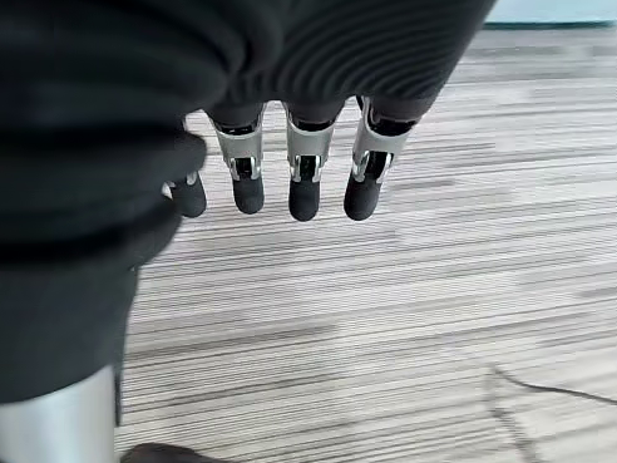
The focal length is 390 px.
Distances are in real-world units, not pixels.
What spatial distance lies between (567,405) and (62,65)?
74.0 cm

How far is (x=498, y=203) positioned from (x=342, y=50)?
707mm

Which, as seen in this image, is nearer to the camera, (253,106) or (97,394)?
(97,394)

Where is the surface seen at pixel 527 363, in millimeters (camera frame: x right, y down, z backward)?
(328, 200, -608)

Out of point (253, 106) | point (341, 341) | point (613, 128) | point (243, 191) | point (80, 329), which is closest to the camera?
point (80, 329)

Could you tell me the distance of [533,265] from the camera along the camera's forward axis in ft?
2.221

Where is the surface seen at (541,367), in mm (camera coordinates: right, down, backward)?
(350, 206, -610)

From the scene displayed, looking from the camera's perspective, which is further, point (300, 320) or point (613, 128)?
point (613, 128)

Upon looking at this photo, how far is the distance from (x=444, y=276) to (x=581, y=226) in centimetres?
27.4

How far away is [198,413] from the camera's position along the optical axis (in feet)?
1.672

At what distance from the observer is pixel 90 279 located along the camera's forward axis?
0.168 ft

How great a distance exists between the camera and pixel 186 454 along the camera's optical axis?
1.517 feet

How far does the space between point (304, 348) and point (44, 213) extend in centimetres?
54.8

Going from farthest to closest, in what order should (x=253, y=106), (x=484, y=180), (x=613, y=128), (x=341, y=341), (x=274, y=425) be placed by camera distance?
(x=613, y=128)
(x=484, y=180)
(x=341, y=341)
(x=274, y=425)
(x=253, y=106)

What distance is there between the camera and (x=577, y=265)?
2.267 feet

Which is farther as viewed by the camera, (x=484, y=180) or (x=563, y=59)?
(x=563, y=59)

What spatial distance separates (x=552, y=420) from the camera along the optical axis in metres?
0.582

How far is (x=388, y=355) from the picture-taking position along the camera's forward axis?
579 mm

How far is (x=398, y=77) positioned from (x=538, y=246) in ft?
2.317

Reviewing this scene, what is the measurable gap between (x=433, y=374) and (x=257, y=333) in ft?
0.868

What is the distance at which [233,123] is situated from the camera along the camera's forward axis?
12.2cm

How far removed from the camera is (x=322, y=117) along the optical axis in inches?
4.93

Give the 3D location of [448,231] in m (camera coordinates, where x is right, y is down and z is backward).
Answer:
(0.229, 0.002, -0.676)
